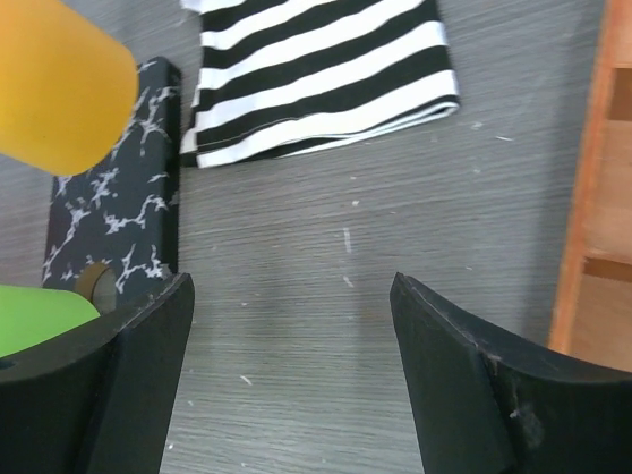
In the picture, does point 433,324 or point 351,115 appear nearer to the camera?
point 433,324

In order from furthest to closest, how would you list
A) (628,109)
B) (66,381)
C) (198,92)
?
(198,92), (628,109), (66,381)

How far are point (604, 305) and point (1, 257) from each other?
51.9 centimetres

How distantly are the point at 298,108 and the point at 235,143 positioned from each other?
0.179 feet

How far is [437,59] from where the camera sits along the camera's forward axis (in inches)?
10.84

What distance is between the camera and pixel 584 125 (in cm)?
24.3

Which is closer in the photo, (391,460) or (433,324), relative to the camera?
(433,324)

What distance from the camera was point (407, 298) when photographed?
0.134m

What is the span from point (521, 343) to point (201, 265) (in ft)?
0.897

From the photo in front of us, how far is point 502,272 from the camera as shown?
9.60 inches

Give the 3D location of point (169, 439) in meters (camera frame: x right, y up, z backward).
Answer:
(-0.103, -0.142, -0.309)

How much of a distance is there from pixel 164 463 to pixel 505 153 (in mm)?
300

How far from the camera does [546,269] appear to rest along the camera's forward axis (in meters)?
0.235

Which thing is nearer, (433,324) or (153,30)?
(433,324)

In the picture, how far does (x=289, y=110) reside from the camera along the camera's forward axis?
31.5 centimetres

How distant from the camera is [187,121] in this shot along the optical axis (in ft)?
1.221

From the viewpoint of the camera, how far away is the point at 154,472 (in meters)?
0.113

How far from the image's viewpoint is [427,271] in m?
0.261

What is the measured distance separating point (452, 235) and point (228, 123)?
0.184 m

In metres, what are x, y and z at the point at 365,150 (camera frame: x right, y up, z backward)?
(0.032, 0.058, -0.296)

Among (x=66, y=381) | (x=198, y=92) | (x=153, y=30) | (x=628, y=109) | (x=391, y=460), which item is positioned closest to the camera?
(x=66, y=381)

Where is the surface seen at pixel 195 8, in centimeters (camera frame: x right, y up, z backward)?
(-10.5, 19.8, -37.8)

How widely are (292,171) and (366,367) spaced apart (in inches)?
5.59
